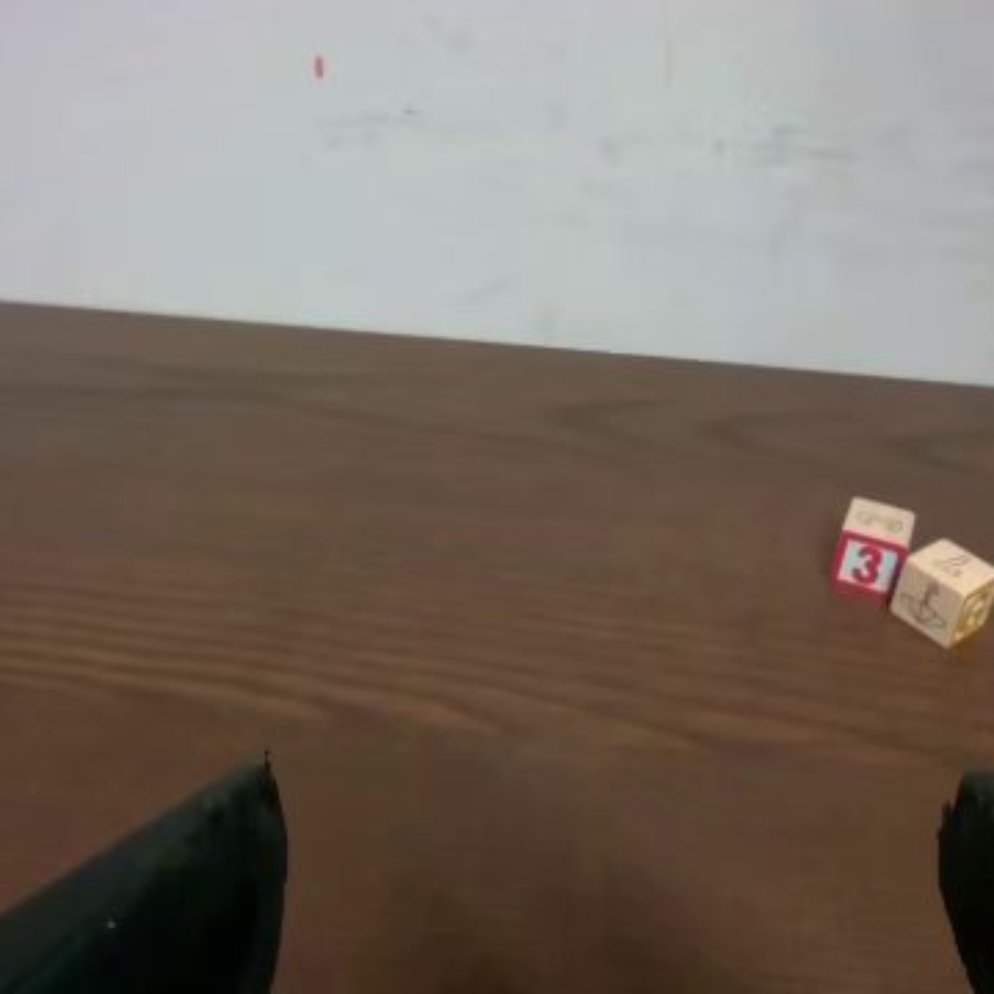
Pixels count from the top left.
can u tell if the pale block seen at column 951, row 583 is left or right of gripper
Right.
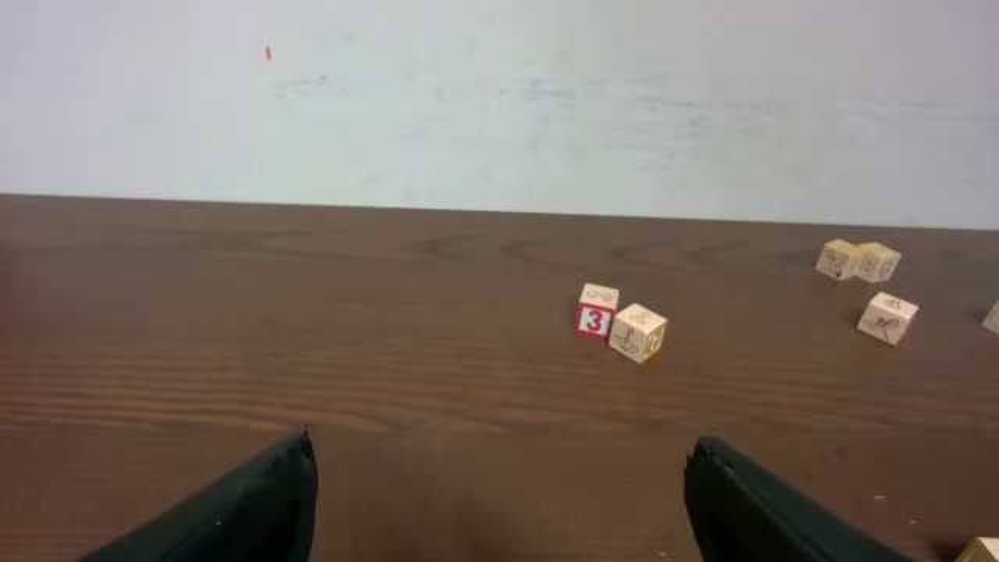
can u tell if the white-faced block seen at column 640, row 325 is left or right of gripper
Right.
